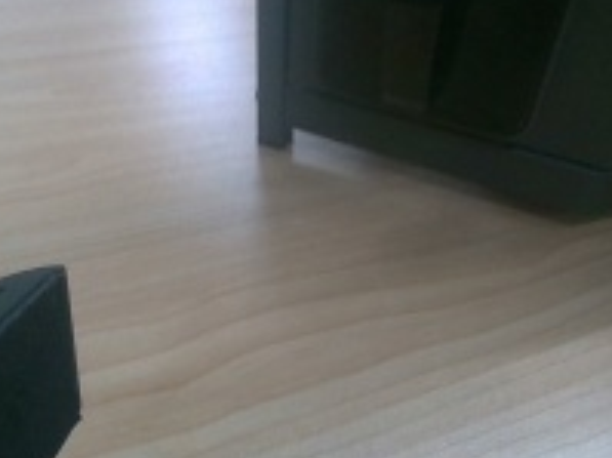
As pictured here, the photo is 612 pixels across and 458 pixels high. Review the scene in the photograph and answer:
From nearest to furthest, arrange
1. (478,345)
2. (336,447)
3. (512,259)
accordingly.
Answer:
(336,447) → (478,345) → (512,259)

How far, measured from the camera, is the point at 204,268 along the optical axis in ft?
0.68

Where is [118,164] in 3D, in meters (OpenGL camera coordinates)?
(-0.069, 0.024, -0.248)

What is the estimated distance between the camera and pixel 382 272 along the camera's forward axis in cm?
20.9

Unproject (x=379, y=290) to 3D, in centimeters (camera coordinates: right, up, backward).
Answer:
(2.2, -1.9, -20.3)

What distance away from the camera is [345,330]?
0.19 meters

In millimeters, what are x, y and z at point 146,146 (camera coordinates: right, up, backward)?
(-61, 32, -258)

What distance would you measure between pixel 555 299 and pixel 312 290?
74 millimetres

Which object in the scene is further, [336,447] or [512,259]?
[512,259]

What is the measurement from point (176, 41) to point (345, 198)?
14.1cm

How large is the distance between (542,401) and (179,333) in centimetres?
9.9

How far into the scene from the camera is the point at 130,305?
19.3 cm

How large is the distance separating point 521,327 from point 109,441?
11.7 centimetres

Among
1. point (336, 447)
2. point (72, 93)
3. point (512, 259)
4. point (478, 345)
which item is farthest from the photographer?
point (72, 93)

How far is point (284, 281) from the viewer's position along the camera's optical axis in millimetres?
204

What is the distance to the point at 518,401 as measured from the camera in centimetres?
17.3

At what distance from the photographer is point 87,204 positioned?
0.23m

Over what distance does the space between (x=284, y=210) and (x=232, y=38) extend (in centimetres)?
13.6

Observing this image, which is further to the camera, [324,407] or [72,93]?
[72,93]

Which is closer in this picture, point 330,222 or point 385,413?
point 385,413

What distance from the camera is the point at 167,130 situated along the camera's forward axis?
0.871 ft

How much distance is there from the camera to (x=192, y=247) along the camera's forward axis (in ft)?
0.70

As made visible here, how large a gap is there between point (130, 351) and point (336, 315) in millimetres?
59
